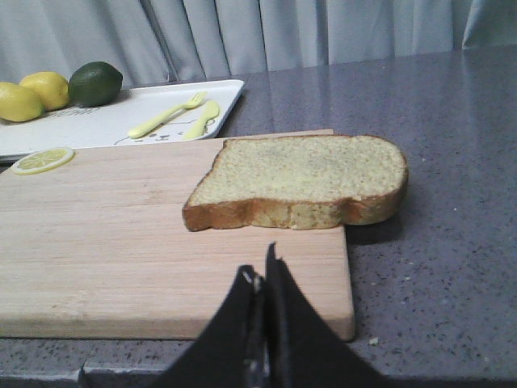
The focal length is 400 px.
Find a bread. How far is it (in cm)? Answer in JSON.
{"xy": [303, 182], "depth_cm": 26.9}
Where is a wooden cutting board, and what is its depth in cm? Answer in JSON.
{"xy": [106, 243], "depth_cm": 26.1}
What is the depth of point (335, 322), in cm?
18.4
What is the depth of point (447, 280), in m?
0.215
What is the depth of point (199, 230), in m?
0.262
